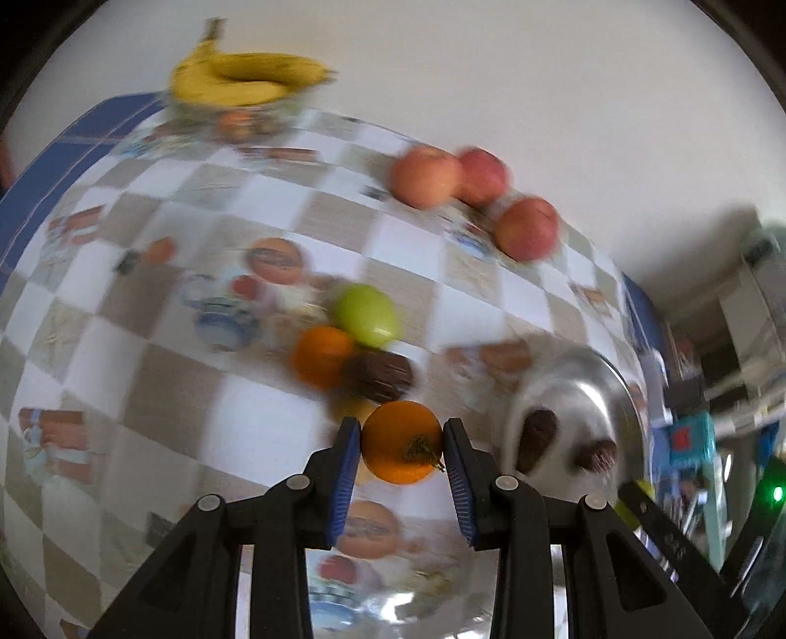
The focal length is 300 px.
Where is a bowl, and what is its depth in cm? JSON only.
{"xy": [580, 374], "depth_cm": 26.4}
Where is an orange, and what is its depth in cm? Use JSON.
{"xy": [402, 441], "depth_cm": 10.8}
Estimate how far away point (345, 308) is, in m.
0.186
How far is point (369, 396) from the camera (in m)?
0.174
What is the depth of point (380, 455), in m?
0.108
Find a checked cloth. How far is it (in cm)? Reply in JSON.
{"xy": [246, 433], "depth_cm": 16.2}
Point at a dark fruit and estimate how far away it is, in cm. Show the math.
Location: (378, 376)
Edges: (343, 374), (415, 379)
Apparent size = sqrt((415 - 343)^2 + (379 - 374)^2) = 72 px
Actual size: about 4.3 cm
Depth = focal length * actual size / apparent size = 300 * 4.3 / 72 = 17.9 cm
